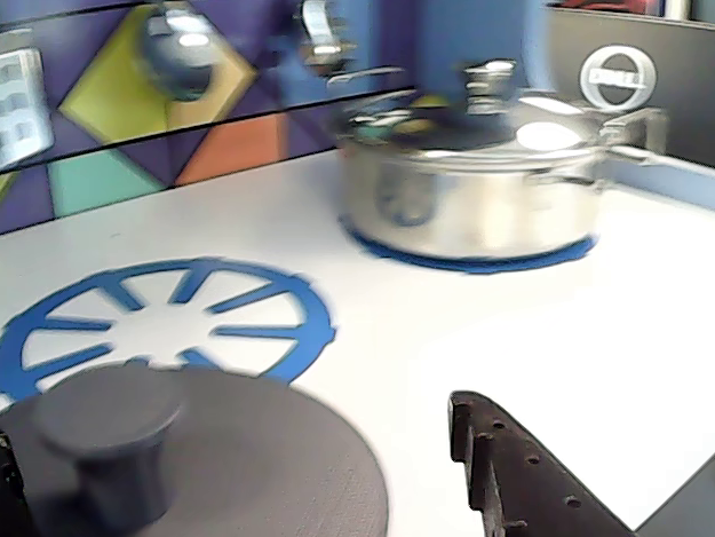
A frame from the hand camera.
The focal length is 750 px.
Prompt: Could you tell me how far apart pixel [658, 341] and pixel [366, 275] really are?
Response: Approx. 8.9 centimetres.

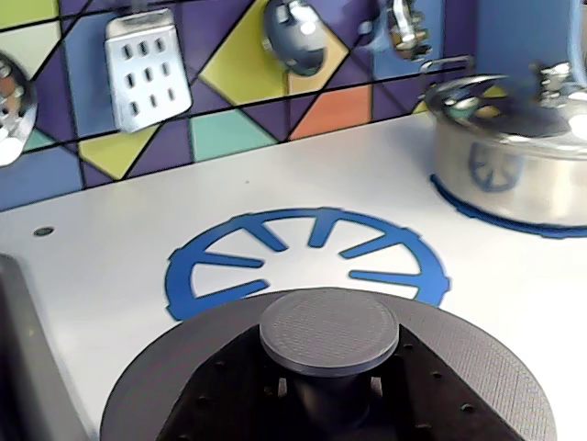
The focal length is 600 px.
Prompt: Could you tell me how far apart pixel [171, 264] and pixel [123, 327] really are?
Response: Approx. 3.7 centimetres.

